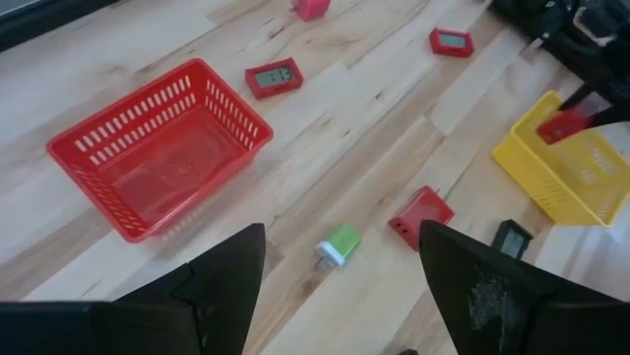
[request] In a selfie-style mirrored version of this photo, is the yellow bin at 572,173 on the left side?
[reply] yes
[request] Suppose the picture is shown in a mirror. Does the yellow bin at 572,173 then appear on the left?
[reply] yes
